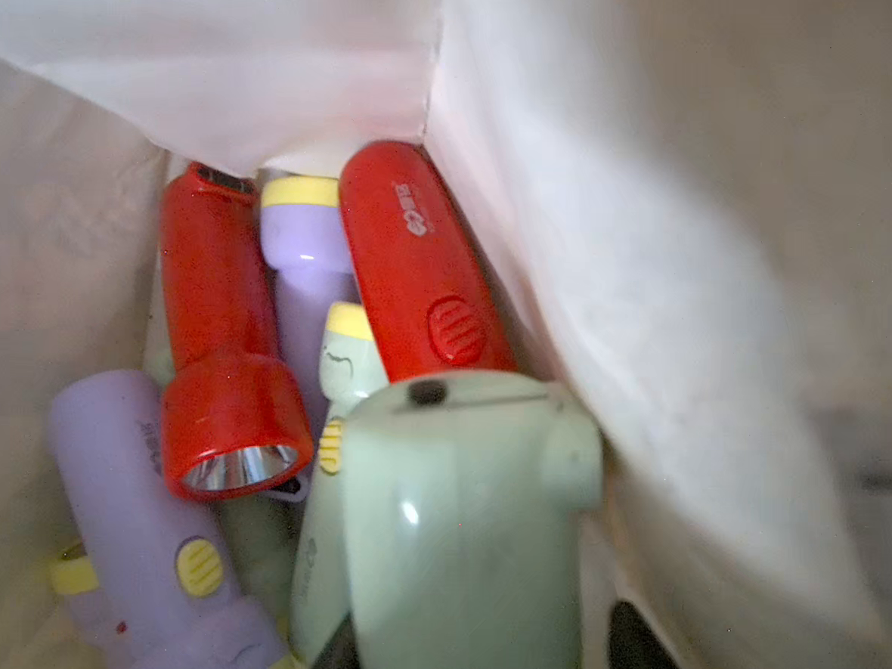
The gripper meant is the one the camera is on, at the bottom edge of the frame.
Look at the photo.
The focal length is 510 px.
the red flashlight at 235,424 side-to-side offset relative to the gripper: 71 millimetres to the left.
